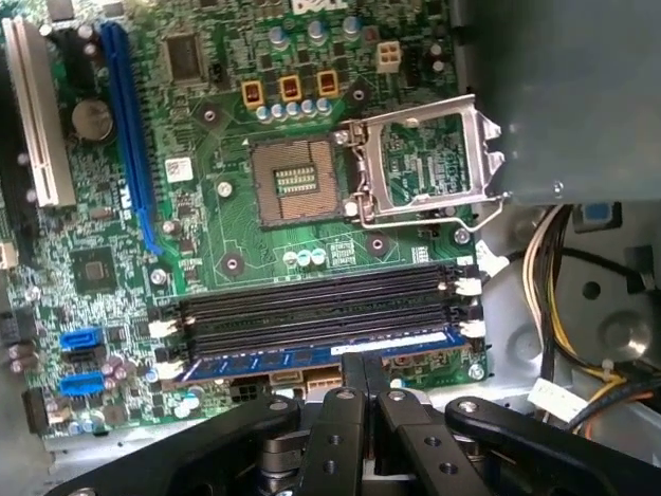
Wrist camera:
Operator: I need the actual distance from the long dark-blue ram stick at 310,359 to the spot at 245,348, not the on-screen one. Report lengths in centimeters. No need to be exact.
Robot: 4 cm
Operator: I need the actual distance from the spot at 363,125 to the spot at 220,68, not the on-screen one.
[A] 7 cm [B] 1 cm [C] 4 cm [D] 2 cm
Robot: A
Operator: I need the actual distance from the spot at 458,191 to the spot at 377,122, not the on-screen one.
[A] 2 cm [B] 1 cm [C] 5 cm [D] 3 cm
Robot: C
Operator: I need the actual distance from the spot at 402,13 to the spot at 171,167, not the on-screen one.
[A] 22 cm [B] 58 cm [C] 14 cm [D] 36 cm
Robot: C
